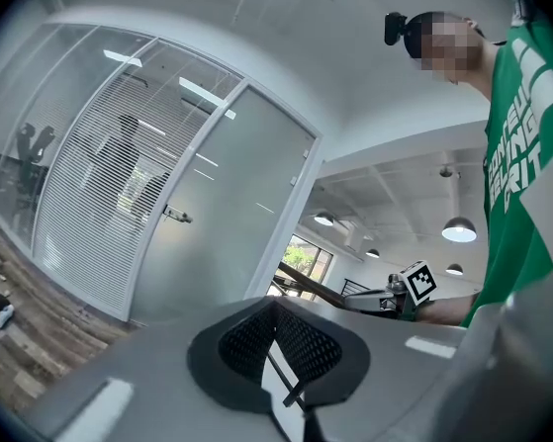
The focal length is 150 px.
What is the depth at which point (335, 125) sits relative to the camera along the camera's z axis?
1.418 m

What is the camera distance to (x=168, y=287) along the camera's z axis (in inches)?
35.50

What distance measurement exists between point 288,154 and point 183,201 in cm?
92.4

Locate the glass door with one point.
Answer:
[227, 221]

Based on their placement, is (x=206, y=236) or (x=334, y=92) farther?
(x=334, y=92)

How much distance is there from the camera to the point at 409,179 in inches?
89.67

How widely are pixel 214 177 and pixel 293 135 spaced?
2.614 feet

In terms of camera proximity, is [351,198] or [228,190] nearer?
[228,190]

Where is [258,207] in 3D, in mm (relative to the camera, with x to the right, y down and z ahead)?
(-140, -110, 1168)

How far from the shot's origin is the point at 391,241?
456.8 centimetres

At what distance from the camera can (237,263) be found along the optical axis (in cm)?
111.9

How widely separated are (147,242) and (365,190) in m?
3.906

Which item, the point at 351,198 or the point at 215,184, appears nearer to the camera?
the point at 215,184

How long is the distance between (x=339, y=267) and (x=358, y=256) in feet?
2.788

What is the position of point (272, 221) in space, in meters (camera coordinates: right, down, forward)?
(-0.033, 0.000, 1.222)

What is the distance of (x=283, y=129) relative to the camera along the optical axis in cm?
121.4

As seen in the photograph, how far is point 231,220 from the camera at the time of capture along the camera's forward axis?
1.087m

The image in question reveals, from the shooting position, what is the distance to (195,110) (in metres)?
0.874
